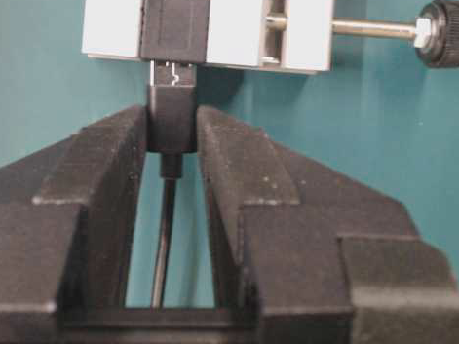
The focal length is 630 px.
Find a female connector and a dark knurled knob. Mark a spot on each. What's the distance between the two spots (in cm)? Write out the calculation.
Female connector: pixel (206, 13), depth ≈ 15.2 cm
Dark knurled knob: pixel (446, 33), depth ≈ 14.6 cm
Offset in the image plane ≈ 5.6 cm
Depth offset = 15.2 - 14.6 = 0.6 cm
Distance = √(offset in the image plane² + depth offset²) = √(5.6² + 0.6²) = 5.6 cm
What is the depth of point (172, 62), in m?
0.169
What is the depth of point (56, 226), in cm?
7.9
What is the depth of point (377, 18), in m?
0.172
